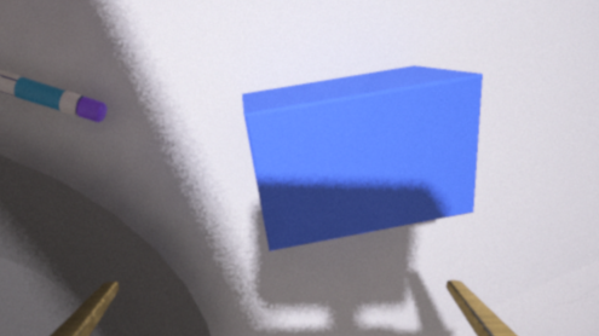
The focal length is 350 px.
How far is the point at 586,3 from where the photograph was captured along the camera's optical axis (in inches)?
6.15

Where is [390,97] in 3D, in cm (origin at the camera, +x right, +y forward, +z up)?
(2.7, 10.7, 2.1)

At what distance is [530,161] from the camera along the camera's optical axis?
0.583 ft

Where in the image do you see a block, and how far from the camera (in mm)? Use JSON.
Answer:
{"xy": [363, 152], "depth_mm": 111}

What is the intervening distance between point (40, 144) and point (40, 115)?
0.012 m

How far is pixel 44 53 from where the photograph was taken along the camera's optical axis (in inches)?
5.03

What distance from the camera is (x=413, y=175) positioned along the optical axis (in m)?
0.117

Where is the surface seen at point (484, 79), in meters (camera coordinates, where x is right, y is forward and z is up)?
(0.080, 0.160, 0.038)

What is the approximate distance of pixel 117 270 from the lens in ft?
0.480

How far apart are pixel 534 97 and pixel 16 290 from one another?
24.9 cm

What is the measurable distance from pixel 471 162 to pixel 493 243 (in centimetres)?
9.5

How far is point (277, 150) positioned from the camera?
10.6 centimetres

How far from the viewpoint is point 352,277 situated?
0.602 feet

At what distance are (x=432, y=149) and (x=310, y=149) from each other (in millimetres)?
39

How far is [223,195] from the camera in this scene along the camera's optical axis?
6.19 inches

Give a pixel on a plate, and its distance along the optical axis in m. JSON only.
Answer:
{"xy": [22, 278], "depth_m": 0.150}
